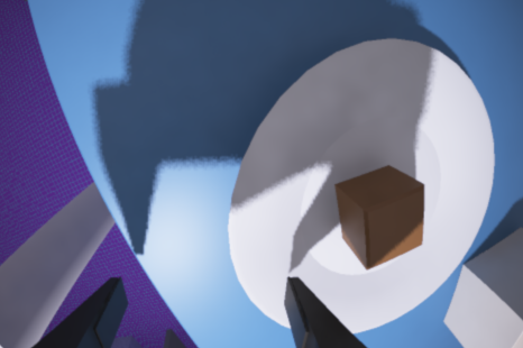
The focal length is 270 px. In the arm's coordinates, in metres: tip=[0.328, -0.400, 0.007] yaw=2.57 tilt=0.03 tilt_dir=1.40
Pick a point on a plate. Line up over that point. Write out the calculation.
Plate: pixel (345, 142)
Spot straight below the gripper: (205, 263)
Error right in the picture ~ 0.068 m
Error up in the picture ~ 0.065 m
Picture right, in the arm's axes = (cos(yaw), sin(yaw)) = (cos(2.57), sin(2.57)) = (-0.841, 0.541)
Picture up, in the arm's axes = (-sin(yaw), cos(yaw)) = (-0.541, -0.841)
Move = error right * picture right + error up * picture up = 0.068 * (-0.841, 0.541) + 0.065 * (-0.541, -0.841) = (-0.092, -0.018) m
New position = tip + move = (0.328, -0.400) + (-0.092, -0.018) = (0.236, -0.418) m
Distance to move = sqrt((-0.092)**2 + (-0.018)**2) = 0.094 m
Lined up before the move (within 0.02 m)? 0.094 >= 0.02, so no
